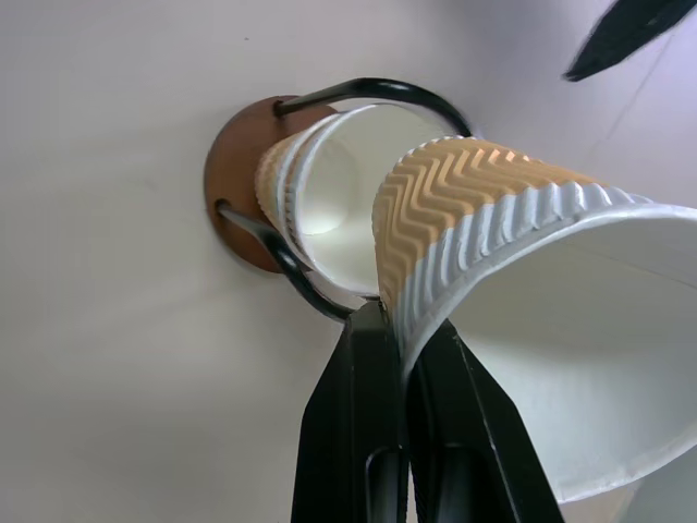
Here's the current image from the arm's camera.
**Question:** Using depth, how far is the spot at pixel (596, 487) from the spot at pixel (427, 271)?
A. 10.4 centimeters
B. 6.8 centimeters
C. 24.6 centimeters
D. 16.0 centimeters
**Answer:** B.

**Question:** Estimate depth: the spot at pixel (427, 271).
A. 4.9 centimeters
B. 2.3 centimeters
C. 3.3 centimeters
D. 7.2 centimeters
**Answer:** D.

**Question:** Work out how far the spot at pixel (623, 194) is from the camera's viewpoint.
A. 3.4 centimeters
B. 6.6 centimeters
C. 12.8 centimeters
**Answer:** B.

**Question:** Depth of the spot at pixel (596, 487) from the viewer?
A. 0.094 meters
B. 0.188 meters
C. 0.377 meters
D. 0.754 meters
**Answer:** A.

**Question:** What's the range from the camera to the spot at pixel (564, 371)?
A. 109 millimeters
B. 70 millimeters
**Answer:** A.

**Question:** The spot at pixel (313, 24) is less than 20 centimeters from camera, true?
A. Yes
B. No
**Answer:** B.

